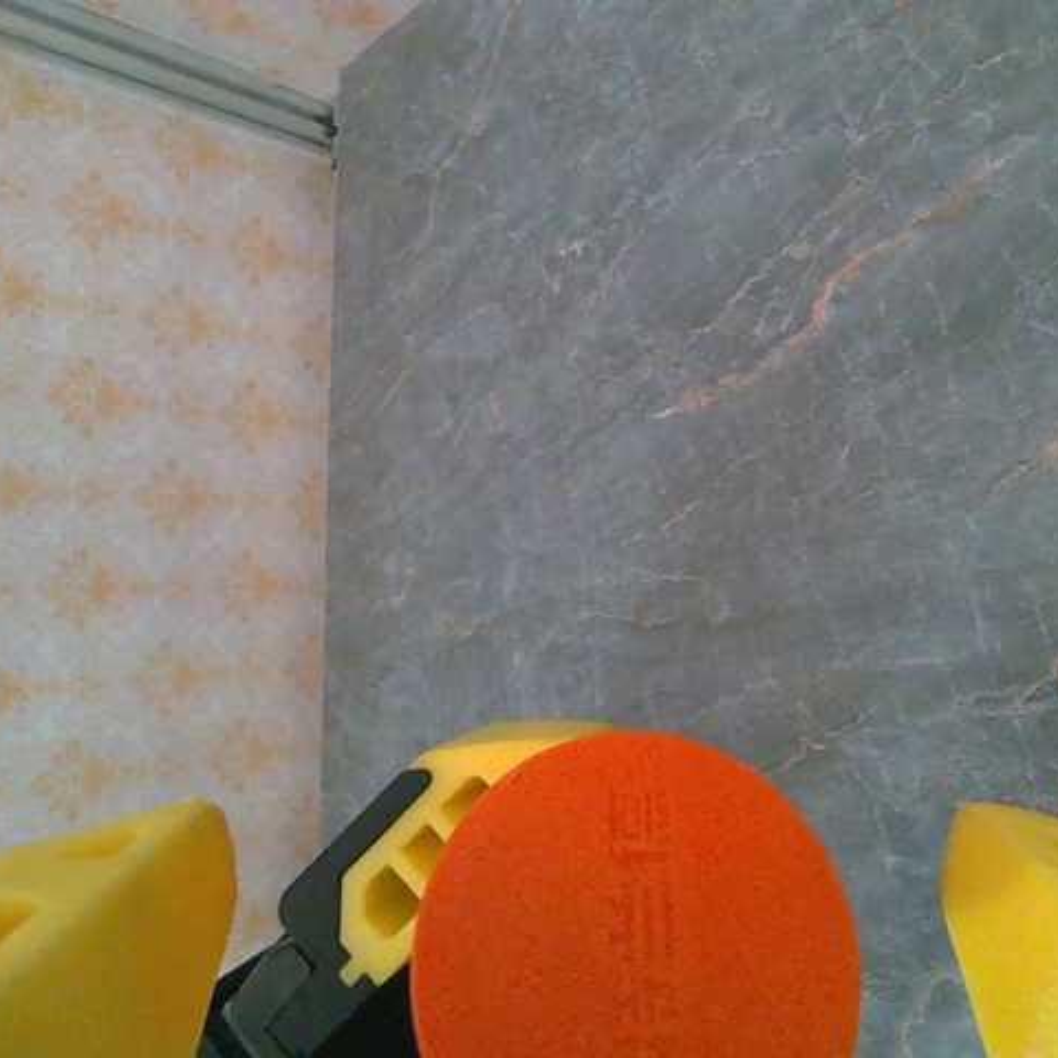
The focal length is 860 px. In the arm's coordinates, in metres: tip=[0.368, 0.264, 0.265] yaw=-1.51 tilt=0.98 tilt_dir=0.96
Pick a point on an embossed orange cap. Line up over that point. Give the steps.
Embossed orange cap: pixel (633, 898)
Spot straight below the gripper: (615, 839)
Error right in the picture ≈ 0.002 m
Error up in the picture ≈ -0.005 m
Picture right, in the arm's axes = (cos(yaw), sin(yaw)) = (cos(-1.51), sin(-1.51)) = (0.061, -0.998)
Picture up, in the arm's axes = (-sin(yaw), cos(yaw)) = (0.998, 0.061)
Move = error right * picture right + error up * picture up = 0.002 * (0.061, -0.998) + (-0.005) * (0.998, 0.061) = (-0.005, -0.002) m
Target = tip + move = (0.368, 0.264) + (-0.005, -0.002) = (0.363, 0.262) m
Distance to move = sqrt((-0.005)^2 + (-0.002)^2) = 0.005 m
Lined up before the move (within 0.02 m)? 0.005 < 0.02, so yes
